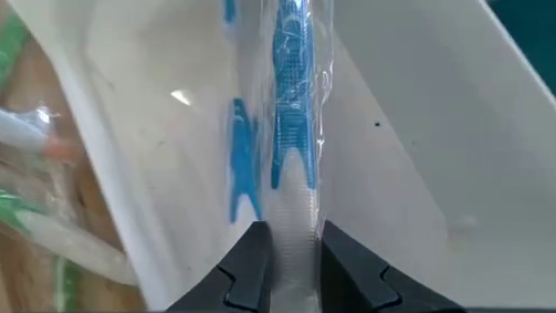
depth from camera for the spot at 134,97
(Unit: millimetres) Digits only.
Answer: 185
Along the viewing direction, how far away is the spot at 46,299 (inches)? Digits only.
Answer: 6.2
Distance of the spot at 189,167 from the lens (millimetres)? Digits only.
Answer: 177
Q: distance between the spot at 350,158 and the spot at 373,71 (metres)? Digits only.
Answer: 0.047
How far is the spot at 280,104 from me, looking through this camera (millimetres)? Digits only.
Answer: 97
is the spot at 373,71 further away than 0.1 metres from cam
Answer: Yes
